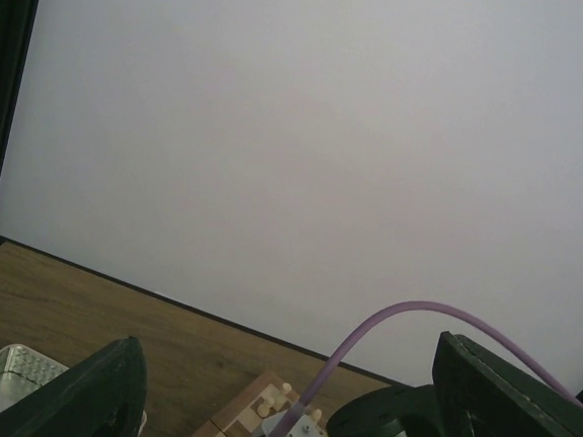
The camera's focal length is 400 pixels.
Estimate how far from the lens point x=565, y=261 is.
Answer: Roughly 71 centimetres.
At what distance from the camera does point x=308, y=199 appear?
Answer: Roughly 64 centimetres.
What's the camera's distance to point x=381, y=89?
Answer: Roughly 57 centimetres.
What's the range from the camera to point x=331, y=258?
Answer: Roughly 68 centimetres.
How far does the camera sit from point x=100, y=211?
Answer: Roughly 63 centimetres.
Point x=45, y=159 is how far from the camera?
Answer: Roughly 59 centimetres.
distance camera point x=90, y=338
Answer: Roughly 54 centimetres.
